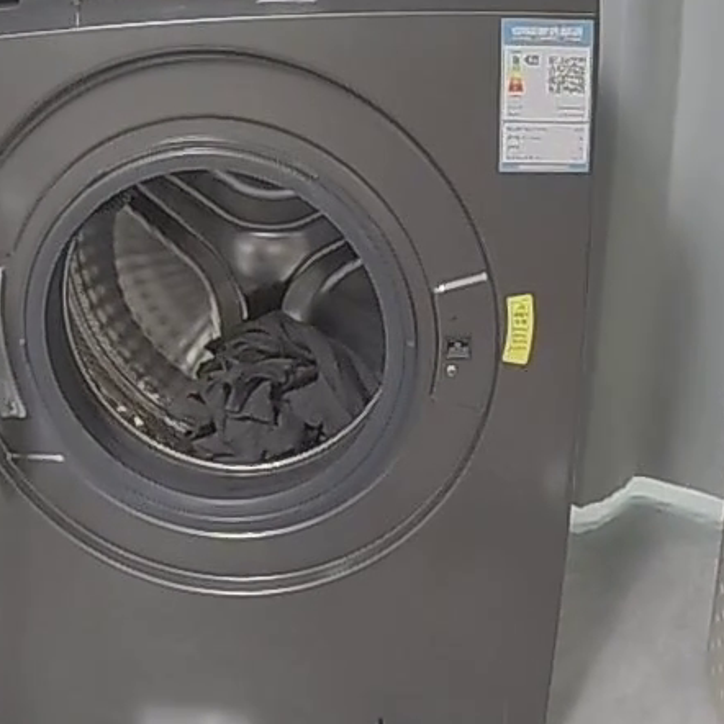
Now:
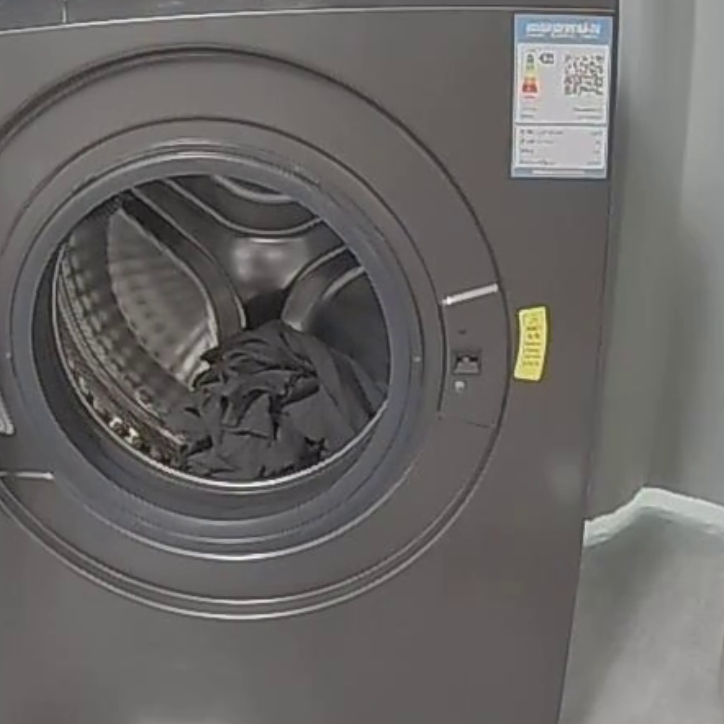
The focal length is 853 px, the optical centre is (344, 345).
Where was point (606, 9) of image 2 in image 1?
[589, 13]
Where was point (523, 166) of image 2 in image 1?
[510, 161]
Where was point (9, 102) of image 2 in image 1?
[24, 101]
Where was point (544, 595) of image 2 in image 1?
[533, 575]
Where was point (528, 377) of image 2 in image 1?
[516, 361]
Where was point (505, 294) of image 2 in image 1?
[494, 282]
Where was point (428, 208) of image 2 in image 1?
[421, 202]
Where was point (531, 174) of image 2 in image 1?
[518, 169]
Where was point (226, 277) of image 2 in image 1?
[229, 270]
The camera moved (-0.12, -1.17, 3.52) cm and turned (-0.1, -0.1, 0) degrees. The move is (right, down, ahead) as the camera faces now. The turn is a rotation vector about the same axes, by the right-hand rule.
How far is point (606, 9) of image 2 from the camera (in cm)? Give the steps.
Same point in image 1: (589, 13)
Lens distortion: too large to triangulate
Estimated depth ≈ 53.4 cm
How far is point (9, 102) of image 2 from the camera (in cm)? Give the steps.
Same point in image 1: (24, 101)
Lens distortion: too large to triangulate
Estimated depth ≈ 58.1 cm
